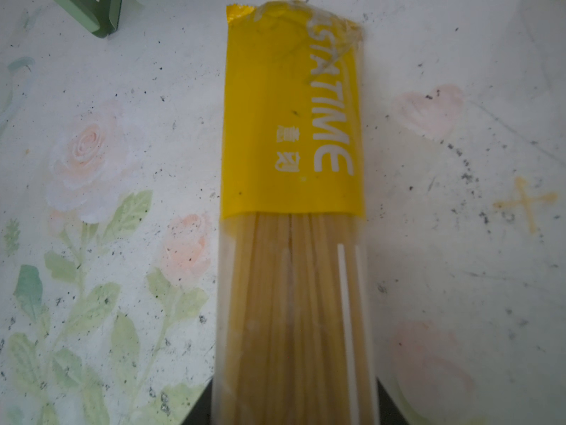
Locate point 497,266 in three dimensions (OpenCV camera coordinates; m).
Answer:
(0.104, 0.024, 0.109)

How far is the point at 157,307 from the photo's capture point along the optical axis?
167 millimetres

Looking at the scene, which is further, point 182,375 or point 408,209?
point 182,375

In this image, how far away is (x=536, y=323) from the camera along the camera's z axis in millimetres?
99

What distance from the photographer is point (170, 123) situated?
0.664 ft

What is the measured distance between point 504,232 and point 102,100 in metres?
0.325

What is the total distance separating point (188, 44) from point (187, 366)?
236mm

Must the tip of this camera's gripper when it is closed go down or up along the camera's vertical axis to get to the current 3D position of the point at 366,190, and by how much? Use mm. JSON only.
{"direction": "up", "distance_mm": 67}

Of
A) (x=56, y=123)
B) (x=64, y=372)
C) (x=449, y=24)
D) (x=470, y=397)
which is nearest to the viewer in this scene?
(x=470, y=397)

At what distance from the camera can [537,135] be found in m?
0.116

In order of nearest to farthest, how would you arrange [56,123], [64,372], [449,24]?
[449,24] → [64,372] → [56,123]

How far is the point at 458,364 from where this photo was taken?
4.13 inches

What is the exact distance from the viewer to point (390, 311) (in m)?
0.119

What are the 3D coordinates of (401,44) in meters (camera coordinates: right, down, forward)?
(0.075, -0.098, 0.152)

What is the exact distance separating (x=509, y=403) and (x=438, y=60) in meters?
0.169

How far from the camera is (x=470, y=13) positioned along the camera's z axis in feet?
0.464

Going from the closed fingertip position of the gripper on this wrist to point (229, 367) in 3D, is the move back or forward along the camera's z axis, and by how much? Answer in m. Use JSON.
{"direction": "back", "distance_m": 0.030}

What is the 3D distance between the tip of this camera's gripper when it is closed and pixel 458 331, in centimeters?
8.3

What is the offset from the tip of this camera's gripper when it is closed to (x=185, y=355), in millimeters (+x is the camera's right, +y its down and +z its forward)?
(-66, 31, 60)

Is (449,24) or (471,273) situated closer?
(471,273)

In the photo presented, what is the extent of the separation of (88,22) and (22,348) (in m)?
0.273

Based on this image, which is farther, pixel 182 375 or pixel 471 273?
pixel 182 375

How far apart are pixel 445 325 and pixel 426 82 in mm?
127

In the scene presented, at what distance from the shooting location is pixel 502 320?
103 millimetres

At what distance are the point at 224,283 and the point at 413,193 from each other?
110mm

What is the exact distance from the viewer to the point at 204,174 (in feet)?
0.589

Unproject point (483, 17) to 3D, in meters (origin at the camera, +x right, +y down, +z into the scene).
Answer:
(0.117, -0.106, 0.139)
